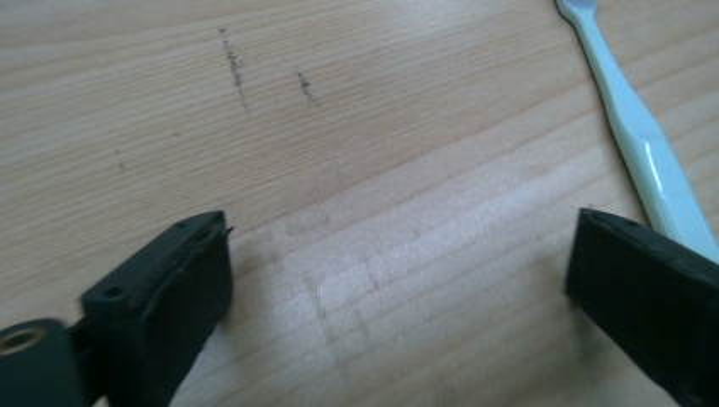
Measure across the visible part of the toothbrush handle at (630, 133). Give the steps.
Actual span ≈ 1.3 cm
Edge pixels: (615, 141), (657, 122)
Span in the image = √((657 − 615)² + (141 − 122)²) = 46 px
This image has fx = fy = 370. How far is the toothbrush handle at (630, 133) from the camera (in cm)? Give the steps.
Depth = focal length × actual span ÷ span in the image = 370 × 1.3 ÷ 46 = 10.5 cm
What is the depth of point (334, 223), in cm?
10.5
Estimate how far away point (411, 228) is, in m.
0.104
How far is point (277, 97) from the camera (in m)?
0.123
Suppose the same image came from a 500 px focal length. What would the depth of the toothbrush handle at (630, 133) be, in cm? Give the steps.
Depth = focal length × actual span ÷ span in the image = 500 × 1.3 ÷ 46 = 14.1 cm
